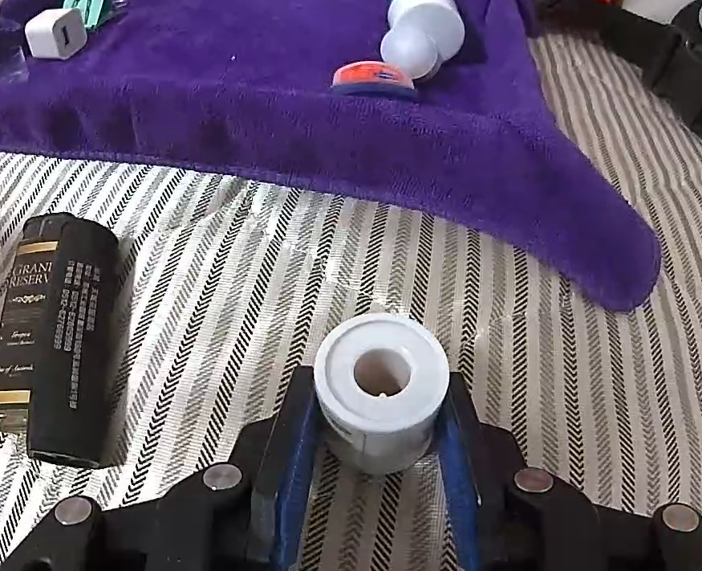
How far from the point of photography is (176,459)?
115 millimetres

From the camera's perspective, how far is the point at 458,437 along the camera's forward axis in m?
0.091

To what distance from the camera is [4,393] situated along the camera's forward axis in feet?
0.368

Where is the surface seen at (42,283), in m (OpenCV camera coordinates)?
(-0.097, 0.000, 0.134)

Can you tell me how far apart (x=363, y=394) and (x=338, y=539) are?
0.038m

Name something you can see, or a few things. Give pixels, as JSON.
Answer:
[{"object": "white label roll", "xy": [379, 393]}]

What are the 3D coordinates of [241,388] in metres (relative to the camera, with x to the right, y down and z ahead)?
(-0.029, 0.027, 0.128)

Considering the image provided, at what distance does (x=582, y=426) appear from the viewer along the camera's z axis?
0.122 metres

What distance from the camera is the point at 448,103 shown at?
0.206m

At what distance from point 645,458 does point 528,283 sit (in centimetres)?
6.6

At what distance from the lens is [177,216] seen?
0.540 feet

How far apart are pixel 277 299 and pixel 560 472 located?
9.3 centimetres

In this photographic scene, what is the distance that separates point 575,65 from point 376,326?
237 millimetres

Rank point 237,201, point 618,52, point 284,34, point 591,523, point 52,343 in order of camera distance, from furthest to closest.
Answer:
point 618,52
point 284,34
point 237,201
point 52,343
point 591,523

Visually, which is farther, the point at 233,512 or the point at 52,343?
the point at 52,343

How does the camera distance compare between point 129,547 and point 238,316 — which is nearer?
point 129,547

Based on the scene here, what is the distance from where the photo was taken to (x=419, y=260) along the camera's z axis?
0.507 feet

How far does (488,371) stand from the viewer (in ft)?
0.437
